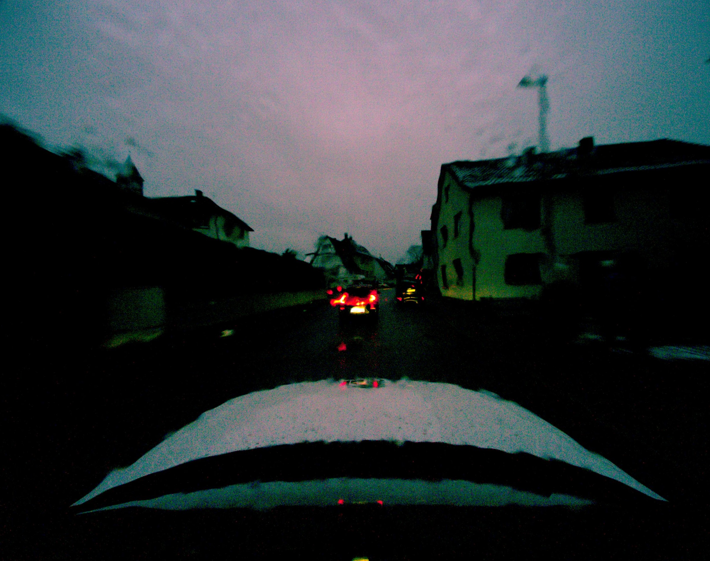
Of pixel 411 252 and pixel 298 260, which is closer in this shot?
pixel 298 260

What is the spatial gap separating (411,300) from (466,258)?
468cm

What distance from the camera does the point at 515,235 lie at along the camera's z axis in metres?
12.7

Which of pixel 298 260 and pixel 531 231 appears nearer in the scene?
pixel 531 231

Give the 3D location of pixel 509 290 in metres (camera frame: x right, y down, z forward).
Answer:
(7.16, 0.55, 12.72)

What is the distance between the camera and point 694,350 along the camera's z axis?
188 inches

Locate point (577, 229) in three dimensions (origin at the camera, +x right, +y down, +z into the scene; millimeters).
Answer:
(10002, -2235, 12232)

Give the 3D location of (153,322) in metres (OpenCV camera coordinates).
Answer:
(-5.55, 1.15, 7.15)

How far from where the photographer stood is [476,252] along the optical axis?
13.1 m

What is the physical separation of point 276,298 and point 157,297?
7866 mm

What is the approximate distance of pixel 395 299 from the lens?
1701 centimetres

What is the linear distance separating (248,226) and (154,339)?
33633mm

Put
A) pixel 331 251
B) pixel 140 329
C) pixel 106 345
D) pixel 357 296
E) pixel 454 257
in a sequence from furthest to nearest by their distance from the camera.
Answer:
1. pixel 331 251
2. pixel 454 257
3. pixel 357 296
4. pixel 140 329
5. pixel 106 345

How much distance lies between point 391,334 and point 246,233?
3579 cm

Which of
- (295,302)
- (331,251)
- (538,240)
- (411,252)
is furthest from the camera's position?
(331,251)

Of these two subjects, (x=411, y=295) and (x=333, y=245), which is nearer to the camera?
(x=411, y=295)

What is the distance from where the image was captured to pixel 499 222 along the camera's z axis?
1285 cm

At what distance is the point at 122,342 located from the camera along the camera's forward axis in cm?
632

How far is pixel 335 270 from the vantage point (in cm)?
5181

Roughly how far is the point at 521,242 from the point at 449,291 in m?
5.90

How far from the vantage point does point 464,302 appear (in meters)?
14.0

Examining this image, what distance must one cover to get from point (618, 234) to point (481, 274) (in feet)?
19.7

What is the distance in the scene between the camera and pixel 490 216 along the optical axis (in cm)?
1297
